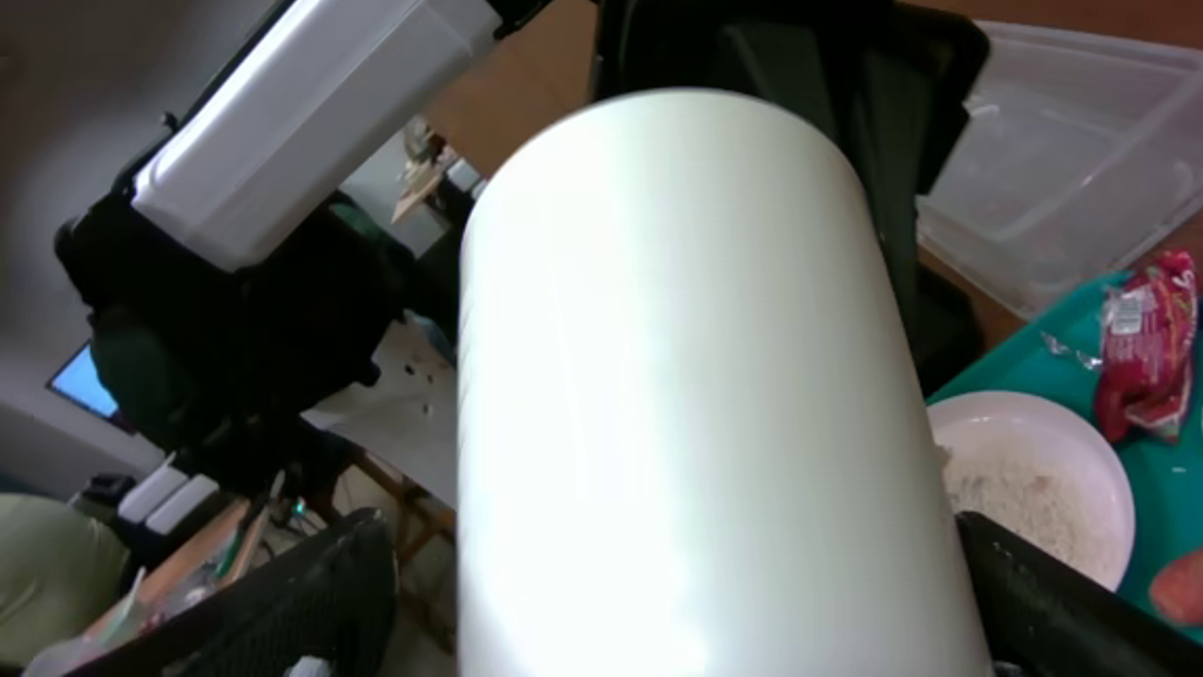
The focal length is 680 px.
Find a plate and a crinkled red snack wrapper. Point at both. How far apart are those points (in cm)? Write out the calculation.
Plate: at (1013, 434), depth ≈ 46.8 cm
Crinkled red snack wrapper: at (1147, 321), depth ≈ 45.4 cm
Gap across the image ≈ 11.5 cm
Depth gap = 46.8 - 45.4 = 1.4 cm
Distance = √(gap across the image² + depth gap²) = √(11.5² + 1.4²) = 11.6 cm
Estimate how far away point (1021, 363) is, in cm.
50.9
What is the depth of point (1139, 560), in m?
0.378
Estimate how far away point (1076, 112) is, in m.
0.626
